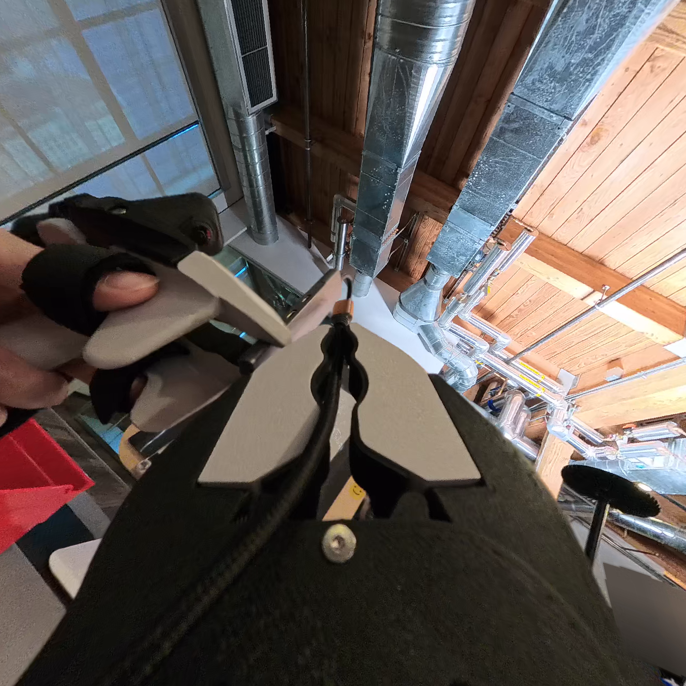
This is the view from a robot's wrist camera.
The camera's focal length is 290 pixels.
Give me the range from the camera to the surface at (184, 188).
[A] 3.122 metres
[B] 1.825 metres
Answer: A
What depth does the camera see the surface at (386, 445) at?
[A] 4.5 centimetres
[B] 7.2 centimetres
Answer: B
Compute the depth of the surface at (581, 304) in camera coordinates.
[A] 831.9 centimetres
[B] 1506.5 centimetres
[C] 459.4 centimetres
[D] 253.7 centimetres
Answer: D
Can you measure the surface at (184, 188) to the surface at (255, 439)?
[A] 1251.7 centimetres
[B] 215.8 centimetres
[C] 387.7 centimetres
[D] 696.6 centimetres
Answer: C
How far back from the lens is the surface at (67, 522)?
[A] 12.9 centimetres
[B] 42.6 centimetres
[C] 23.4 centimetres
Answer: B
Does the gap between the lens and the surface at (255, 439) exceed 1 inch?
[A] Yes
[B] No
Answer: A
